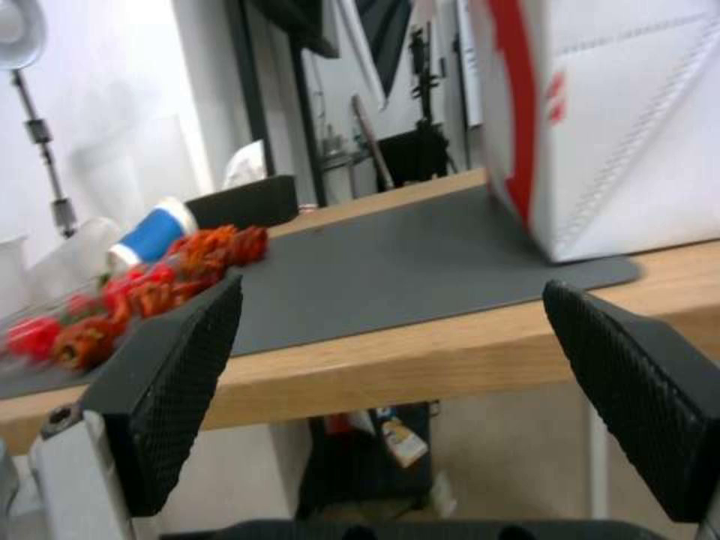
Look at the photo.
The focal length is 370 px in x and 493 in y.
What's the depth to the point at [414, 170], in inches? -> 107.7 in
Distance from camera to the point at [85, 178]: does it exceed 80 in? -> no
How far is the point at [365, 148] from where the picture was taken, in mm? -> 2508 mm
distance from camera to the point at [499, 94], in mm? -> 296 mm
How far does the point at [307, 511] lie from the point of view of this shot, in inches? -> 46.0 in
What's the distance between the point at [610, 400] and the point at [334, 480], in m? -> 1.213 m
